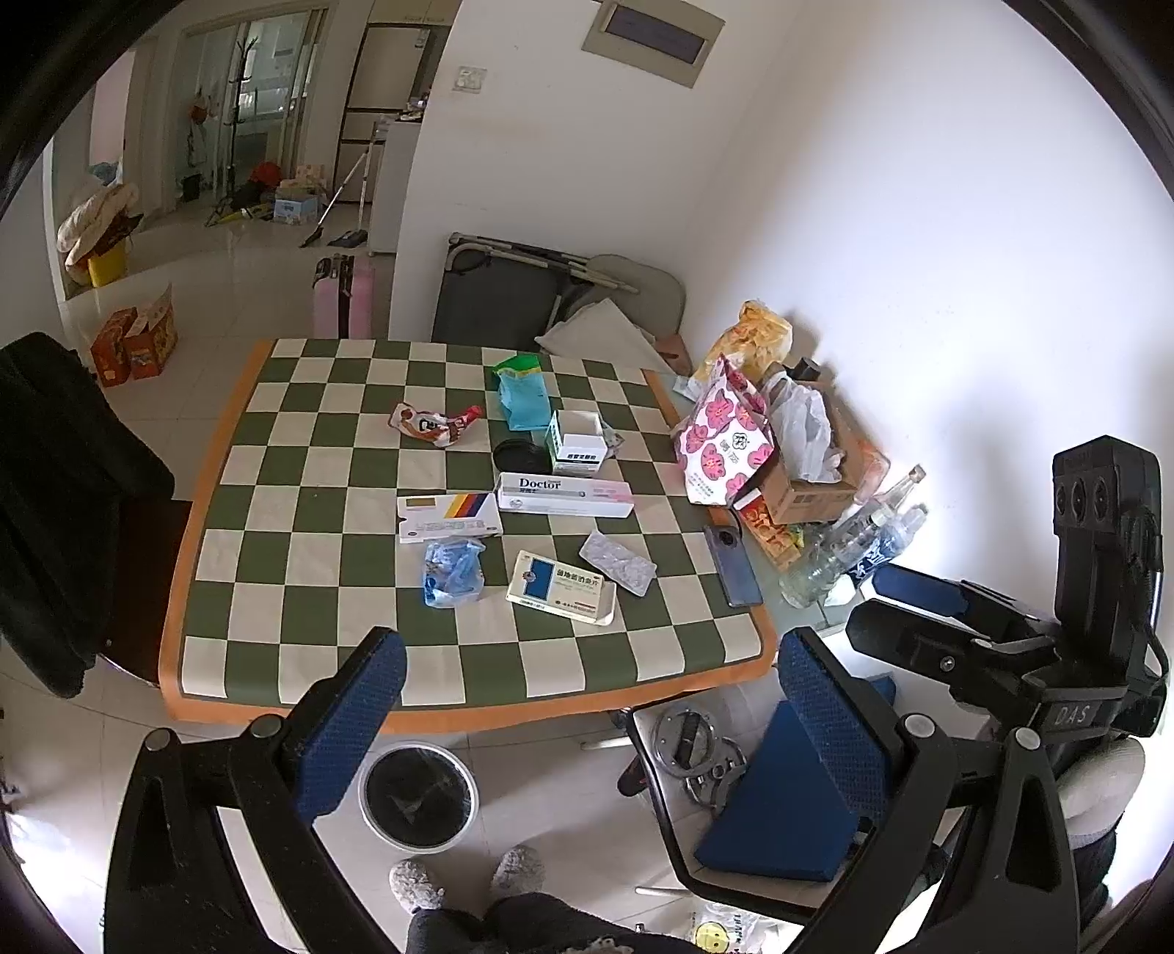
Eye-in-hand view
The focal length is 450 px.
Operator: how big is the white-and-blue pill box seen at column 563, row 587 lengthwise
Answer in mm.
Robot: 145 millimetres
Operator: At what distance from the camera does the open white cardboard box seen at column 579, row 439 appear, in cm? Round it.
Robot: 69 centimetres
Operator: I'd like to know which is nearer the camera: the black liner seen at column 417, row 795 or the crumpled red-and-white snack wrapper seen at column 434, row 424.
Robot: the crumpled red-and-white snack wrapper
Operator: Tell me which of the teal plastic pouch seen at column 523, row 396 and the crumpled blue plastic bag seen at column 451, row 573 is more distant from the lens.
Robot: the teal plastic pouch
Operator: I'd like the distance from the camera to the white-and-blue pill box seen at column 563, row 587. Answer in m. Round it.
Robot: 0.59 metres
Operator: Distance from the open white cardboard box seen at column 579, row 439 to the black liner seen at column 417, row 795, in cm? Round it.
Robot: 87 centimetres
